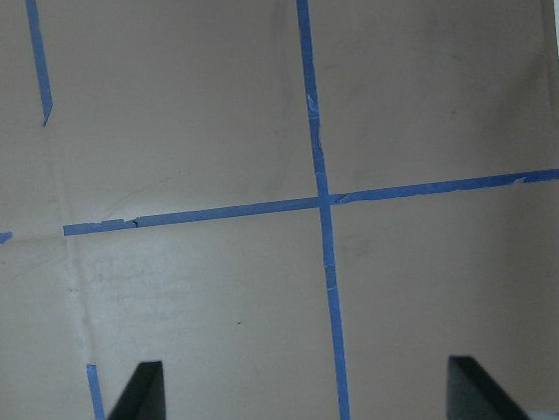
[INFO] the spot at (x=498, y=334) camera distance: 0.45 metres
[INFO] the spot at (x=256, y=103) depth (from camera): 0.42 metres
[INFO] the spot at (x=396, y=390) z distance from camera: 0.46 metres
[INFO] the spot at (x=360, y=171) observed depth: 0.43 metres
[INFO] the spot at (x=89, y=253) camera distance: 0.44 metres
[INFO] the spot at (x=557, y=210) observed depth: 0.43 metres
